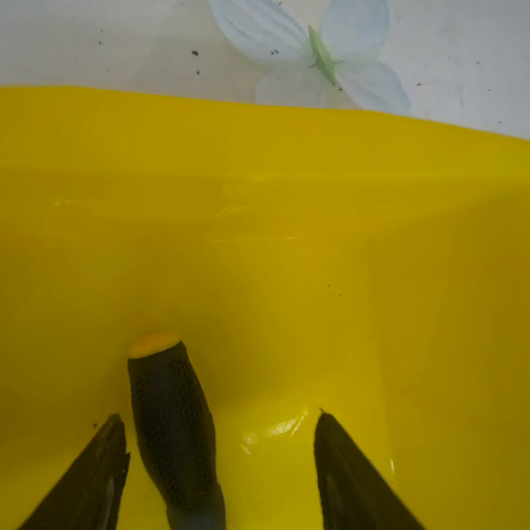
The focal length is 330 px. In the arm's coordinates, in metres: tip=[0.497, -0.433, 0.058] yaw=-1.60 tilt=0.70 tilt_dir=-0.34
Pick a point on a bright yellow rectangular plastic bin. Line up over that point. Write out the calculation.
Bright yellow rectangular plastic bin: pixel (327, 275)
Going straight down, the gripper lands at: (210, 425)
Error right in the picture ~ 0.057 m
Error up in the picture ~ 0.049 m
Picture right, in the arm's axes = (cos(yaw), sin(yaw)) = (cos(-1.60), sin(-1.60)) = (-0.029, -1.000)
Picture up, in the arm's axes = (-sin(yaw), cos(yaw)) = (1.000, -0.029)
Move = error right * picture right + error up * picture up = 0.057 * (-0.029, -1.000) + 0.049 * (1.000, -0.029) = (0.047, -0.058) m
Goal = tip + move = (0.497, -0.433) + (0.047, -0.058) = (0.544, -0.491) m
Length of the move = sqrt(0.047**2 + (-0.058)**2) = 0.075 m
Lined up to begin with (within 0.02 m)? 0.075 >= 0.02, so no
